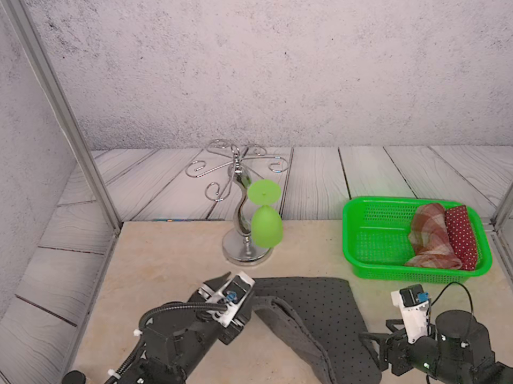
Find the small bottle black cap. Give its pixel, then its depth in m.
(73, 381), 0.811 m
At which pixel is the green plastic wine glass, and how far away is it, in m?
(266, 229), 1.003 m
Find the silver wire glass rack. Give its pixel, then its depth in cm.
(239, 249), 116.7 cm
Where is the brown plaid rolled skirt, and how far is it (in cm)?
(429, 236), 106.2 cm
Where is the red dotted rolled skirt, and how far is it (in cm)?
(460, 235), 107.1 cm
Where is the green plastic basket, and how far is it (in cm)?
(376, 230), 120.2 cm
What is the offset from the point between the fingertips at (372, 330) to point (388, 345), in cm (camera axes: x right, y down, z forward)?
0.7, 0.8, -9.4
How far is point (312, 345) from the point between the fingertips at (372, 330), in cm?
11.9
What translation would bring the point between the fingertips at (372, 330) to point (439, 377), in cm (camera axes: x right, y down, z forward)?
7.5, 4.7, -13.5
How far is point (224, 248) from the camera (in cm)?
115.7
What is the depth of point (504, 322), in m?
1.02
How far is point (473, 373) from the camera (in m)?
0.56
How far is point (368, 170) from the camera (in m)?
1.13
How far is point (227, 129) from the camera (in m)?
1.04
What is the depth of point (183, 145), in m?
1.08
